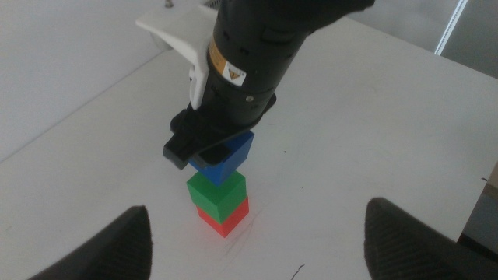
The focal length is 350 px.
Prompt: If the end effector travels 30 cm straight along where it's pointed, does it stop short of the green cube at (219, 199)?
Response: No

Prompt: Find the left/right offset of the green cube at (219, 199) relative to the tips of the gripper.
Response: For the green cube at (219, 199): 3.9 cm left.

